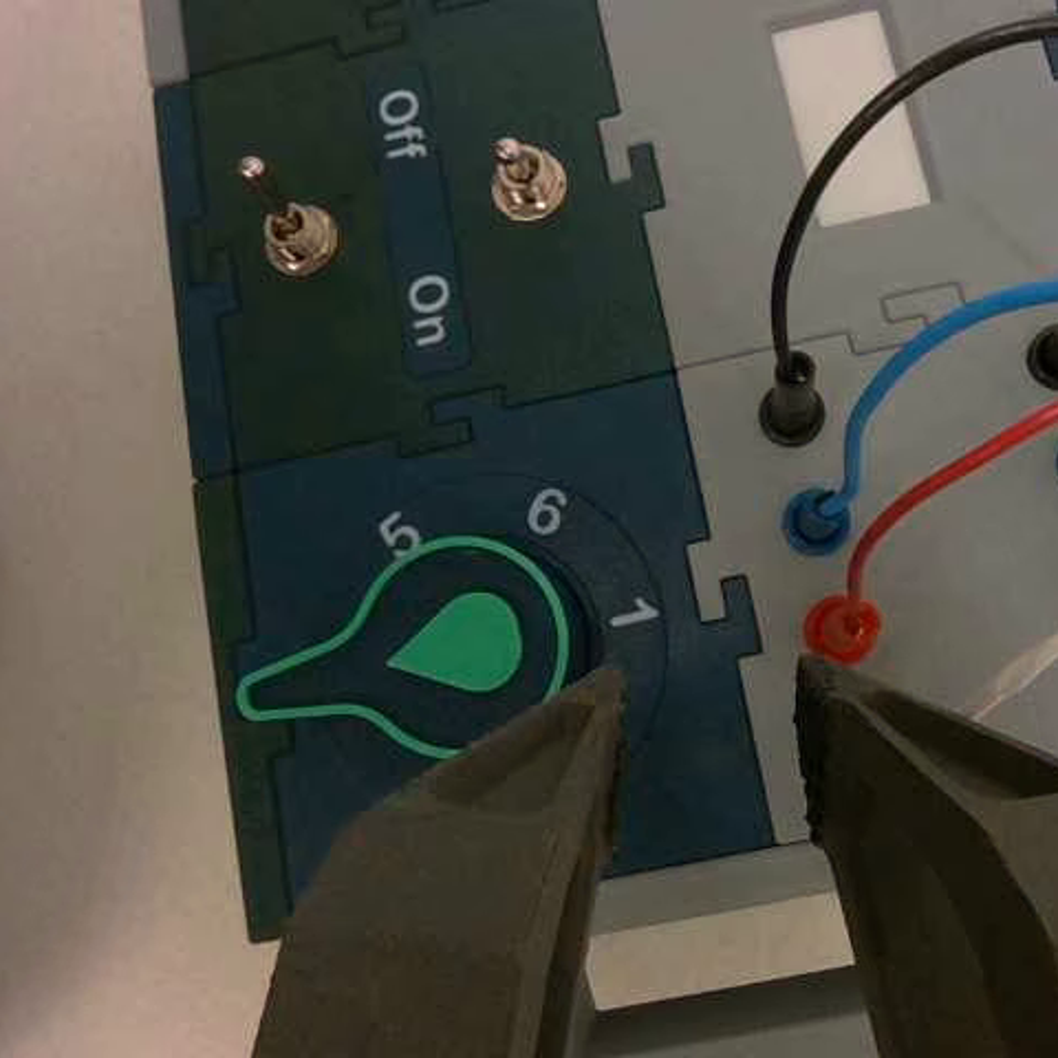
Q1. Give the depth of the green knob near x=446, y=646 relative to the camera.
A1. It's roughly 17.5cm from the lens.

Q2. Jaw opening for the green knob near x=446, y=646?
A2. roughly 2.0cm

